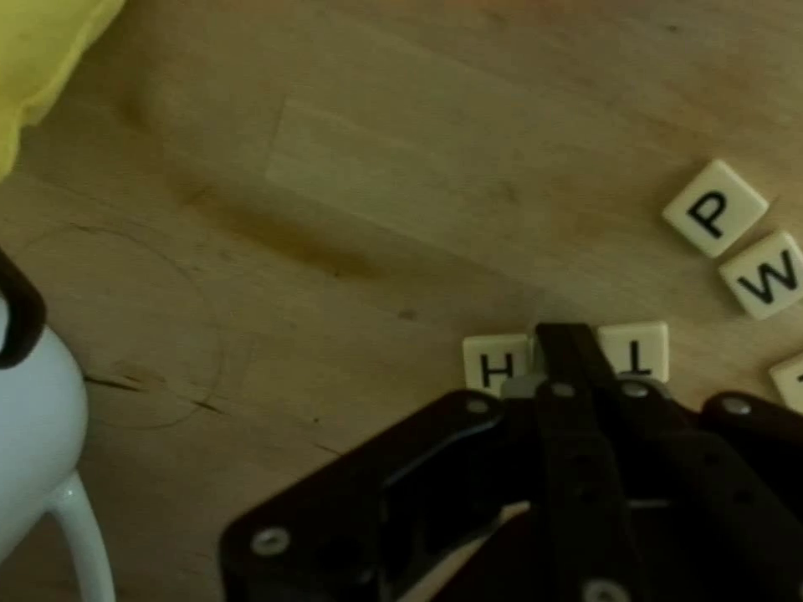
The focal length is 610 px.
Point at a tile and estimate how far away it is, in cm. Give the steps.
Pixel: (717, 207)
Edges: (690, 184), (741, 235)
Size in pixels = sqrt((741 - 690)^2 + (235 - 184)^2) = 72 px
True size: about 1.9 cm
Depth = focal length * true size / size in pixels = 610 * 1.9 / 72 = 16.1 cm
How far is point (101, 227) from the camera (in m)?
0.173
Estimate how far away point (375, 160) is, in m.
0.160
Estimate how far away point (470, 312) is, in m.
0.175
